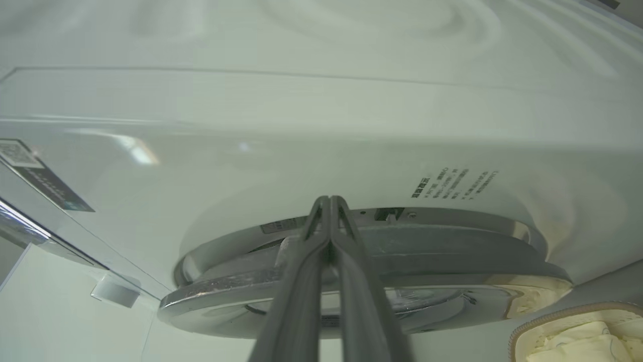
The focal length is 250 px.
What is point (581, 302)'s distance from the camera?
12.52 inches

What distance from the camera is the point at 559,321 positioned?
0.319 metres

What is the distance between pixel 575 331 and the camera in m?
0.309

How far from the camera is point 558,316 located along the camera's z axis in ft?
1.055

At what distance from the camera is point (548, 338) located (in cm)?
34.7
